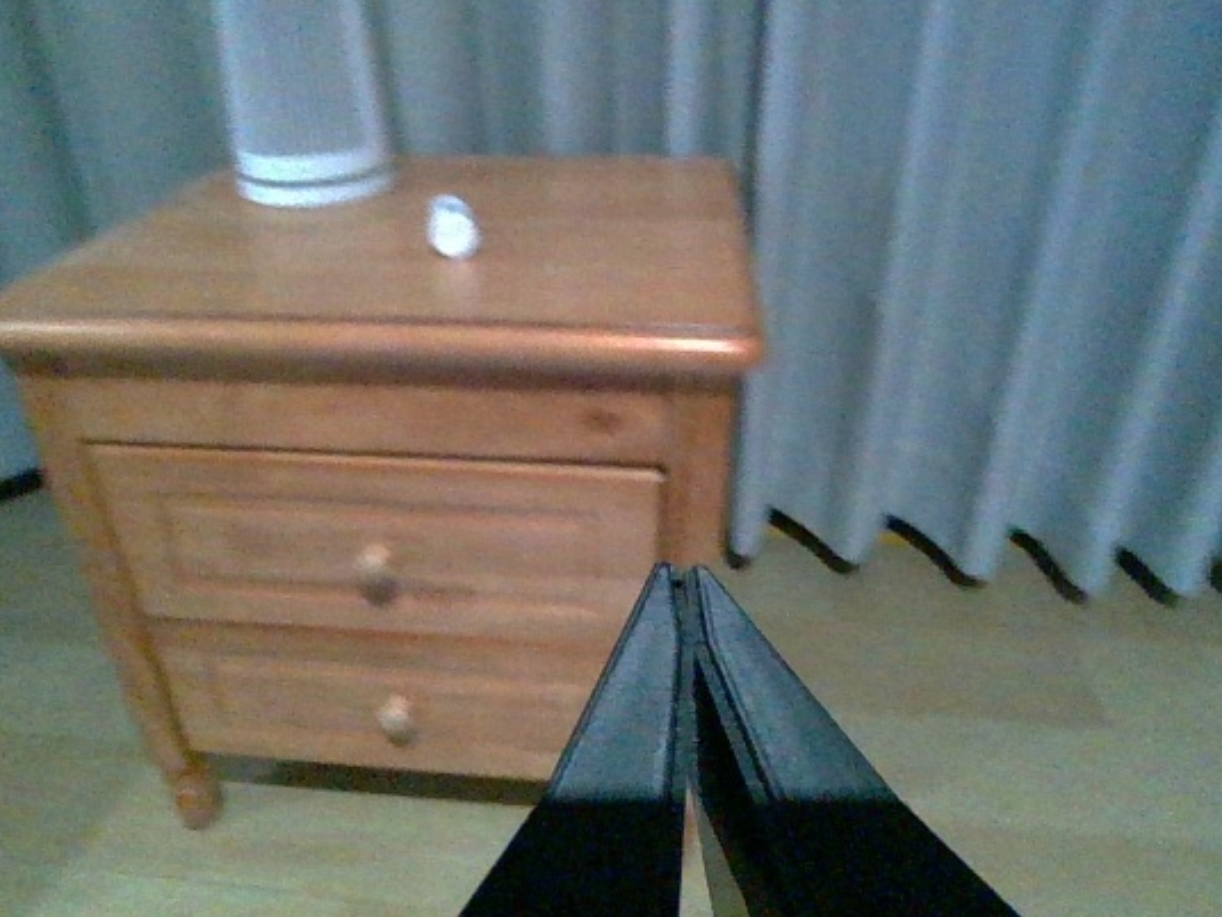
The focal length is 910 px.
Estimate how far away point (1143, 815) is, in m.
0.80
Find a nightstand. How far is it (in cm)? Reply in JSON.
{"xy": [580, 281], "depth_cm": 57.1}
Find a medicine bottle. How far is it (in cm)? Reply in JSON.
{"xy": [457, 224], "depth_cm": 61.2}
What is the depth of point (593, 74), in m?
0.85
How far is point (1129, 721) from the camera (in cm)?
88.1
